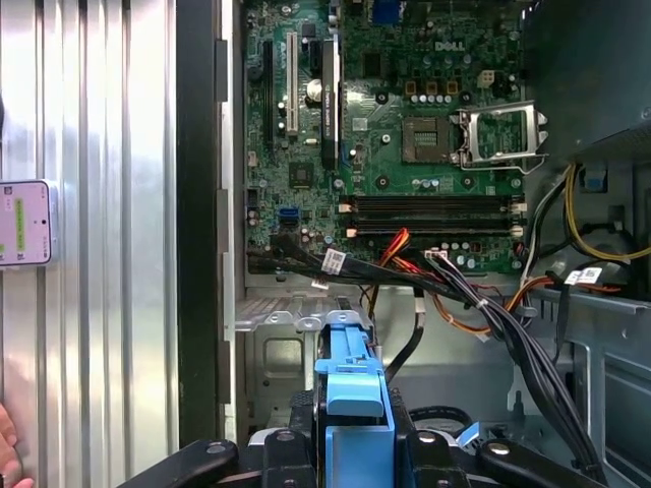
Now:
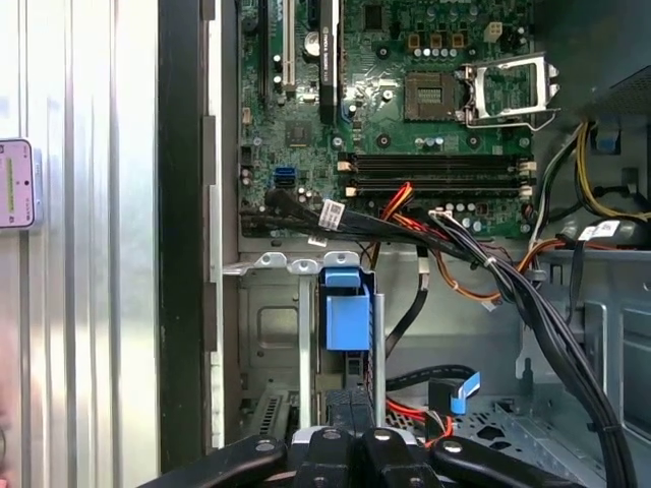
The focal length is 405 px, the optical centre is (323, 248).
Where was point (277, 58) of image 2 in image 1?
[281, 105]
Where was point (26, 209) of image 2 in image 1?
[43, 247]
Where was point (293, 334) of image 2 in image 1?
[296, 365]
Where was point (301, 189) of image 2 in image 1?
[304, 229]
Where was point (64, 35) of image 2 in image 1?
[79, 81]
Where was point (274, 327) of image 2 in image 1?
[278, 358]
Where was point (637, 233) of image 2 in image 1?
[621, 273]
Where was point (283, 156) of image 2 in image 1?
[287, 196]
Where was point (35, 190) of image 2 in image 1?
[51, 229]
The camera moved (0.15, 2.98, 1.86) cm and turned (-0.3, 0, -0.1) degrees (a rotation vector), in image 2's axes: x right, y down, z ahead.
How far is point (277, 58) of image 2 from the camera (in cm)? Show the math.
In image 1: (281, 105)
Lens distortion: small
With the camera's turn undone = (281, 105) rotated by (0.3, 0, 0.1) degrees = (281, 103)
Shift in y = 103 - 58 = 45 px
Pixels from centre = 103 - 248 = -145 px
Depth = (focal length * move down - pixels from centre * move ahead) / shift = (405 * 2.98 - (-145) * 1.86) / 45 = (1206.9 - (-269.7)) / 45 = 1476.6 / 45 = 32.8 cm
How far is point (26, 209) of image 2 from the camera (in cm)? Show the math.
In image 1: (43, 247)
Lens distortion: small
With the camera's turn undone = (43, 247) rotated by (0.3, 0, 0.1) degrees = (43, 244)
Shift in y = 244 - 209 = 35 px
Pixels from centre = 244 - 248 = -4 px
Depth = (focal length * move down - pixels from centre * move ahead) / shift = (405 * 2.98 - (-4) * 1.86) / 35 = (1206.9 - (-7.44)) / 35 = 1214.34 / 35 = 34.7 cm
